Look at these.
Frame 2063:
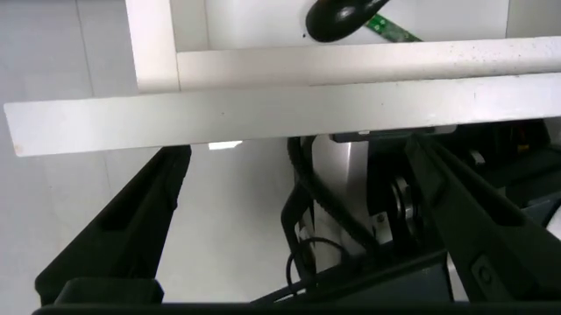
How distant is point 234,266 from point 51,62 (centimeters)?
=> 63.6
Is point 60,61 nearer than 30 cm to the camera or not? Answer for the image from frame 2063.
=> Nope.
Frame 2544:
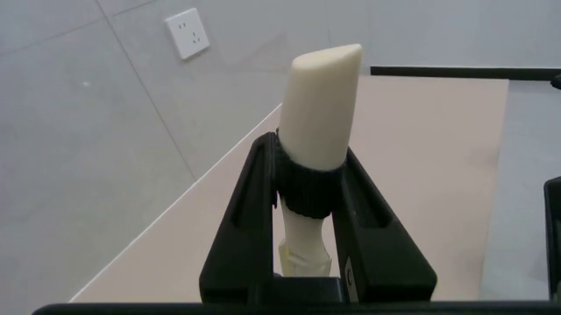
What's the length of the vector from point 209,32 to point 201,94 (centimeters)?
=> 13.9
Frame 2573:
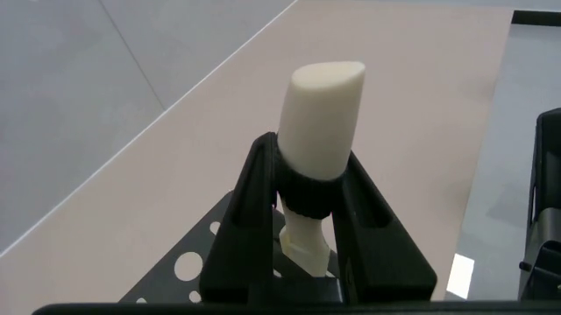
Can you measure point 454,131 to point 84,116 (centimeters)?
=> 62.2
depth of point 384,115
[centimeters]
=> 51.3
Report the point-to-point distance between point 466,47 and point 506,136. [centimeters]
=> 118.8
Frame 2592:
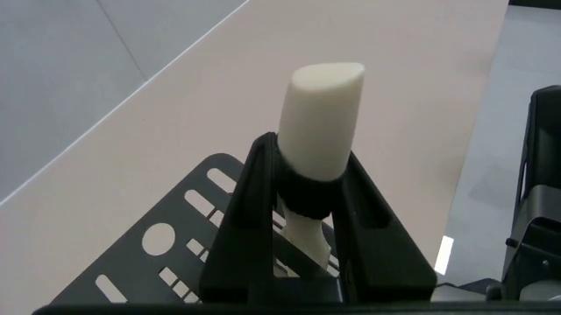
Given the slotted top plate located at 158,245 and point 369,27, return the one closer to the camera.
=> slotted top plate located at 158,245
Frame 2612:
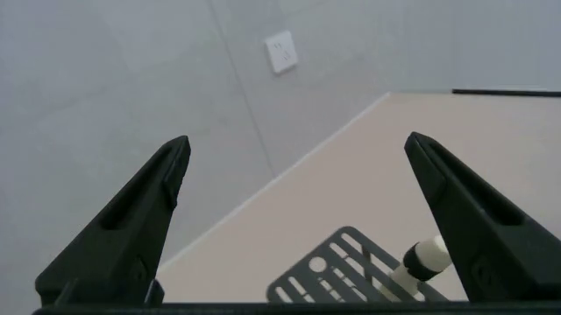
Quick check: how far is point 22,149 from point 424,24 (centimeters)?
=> 130.3
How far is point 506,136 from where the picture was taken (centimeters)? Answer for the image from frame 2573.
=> 148.3
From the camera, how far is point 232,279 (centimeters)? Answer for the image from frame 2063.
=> 78.0
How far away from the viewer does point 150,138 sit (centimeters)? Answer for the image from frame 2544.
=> 57.4
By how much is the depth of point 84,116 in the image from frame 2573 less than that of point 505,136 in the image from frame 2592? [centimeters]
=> 94.7
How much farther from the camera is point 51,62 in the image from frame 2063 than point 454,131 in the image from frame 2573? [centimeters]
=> 13.6
